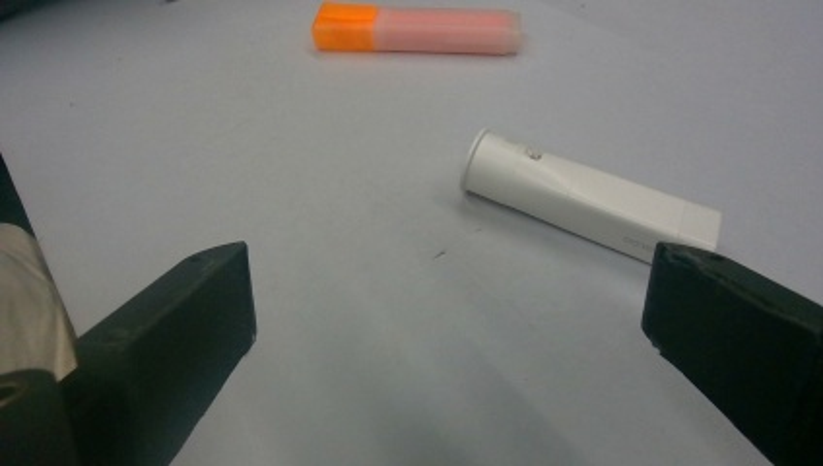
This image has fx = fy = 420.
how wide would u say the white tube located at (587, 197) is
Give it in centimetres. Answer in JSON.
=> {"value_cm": 2.4}
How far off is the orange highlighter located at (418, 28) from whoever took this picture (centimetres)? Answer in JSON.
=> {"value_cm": 22.7}
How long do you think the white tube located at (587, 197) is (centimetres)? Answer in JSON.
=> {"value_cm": 8.7}
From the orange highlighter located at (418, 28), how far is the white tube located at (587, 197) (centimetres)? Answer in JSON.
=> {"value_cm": 13.9}
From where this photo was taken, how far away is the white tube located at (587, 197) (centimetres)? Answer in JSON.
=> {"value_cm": 14.7}
